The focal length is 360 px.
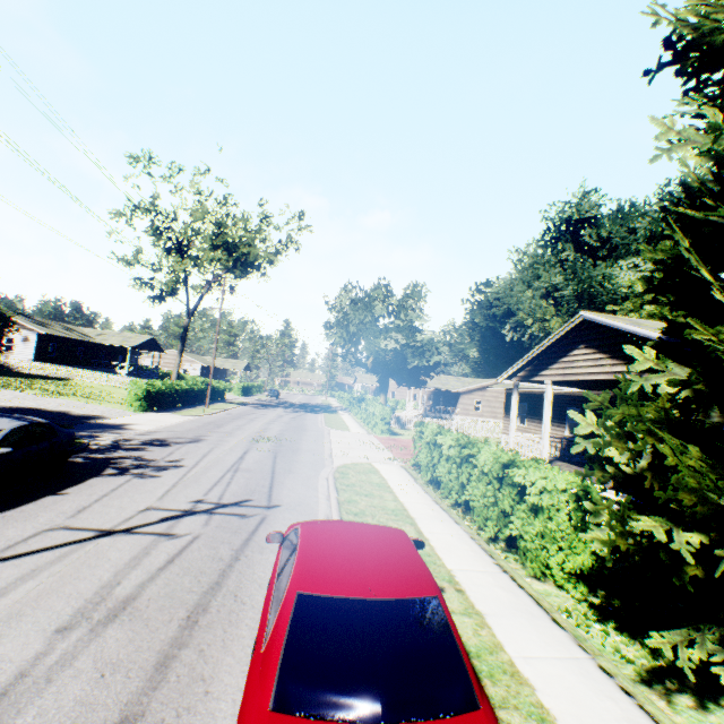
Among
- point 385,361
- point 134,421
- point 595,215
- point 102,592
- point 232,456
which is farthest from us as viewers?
point 595,215

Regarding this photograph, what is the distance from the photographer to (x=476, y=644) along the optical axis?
483 centimetres

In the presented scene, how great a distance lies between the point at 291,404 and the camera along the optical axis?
5147cm

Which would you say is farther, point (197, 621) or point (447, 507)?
point (447, 507)

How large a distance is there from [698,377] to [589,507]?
2358 mm

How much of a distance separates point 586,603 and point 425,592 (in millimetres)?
4844

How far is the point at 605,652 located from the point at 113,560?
771 centimetres

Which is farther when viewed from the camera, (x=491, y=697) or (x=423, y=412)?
(x=423, y=412)

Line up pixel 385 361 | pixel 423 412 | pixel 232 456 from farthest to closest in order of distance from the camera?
1. pixel 423 412
2. pixel 385 361
3. pixel 232 456

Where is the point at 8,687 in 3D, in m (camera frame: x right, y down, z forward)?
(-3.50, 3.22, 3.59)

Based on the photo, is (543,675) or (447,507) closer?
(543,675)

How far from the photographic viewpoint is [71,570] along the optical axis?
18.6ft

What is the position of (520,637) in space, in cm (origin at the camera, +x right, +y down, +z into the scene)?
(223, 387, 508)

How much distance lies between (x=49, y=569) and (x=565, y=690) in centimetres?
738

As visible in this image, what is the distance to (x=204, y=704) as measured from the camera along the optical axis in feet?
12.0

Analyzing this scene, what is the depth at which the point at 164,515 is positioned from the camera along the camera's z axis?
8156mm

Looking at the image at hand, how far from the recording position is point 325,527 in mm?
4359

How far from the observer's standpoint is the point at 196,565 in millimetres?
6223

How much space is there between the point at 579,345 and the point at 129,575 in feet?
46.7

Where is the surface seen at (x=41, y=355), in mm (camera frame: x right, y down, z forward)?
(-36739, -713, 41469)

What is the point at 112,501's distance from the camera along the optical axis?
8617mm

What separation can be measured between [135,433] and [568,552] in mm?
17923

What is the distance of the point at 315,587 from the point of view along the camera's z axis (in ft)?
10.4
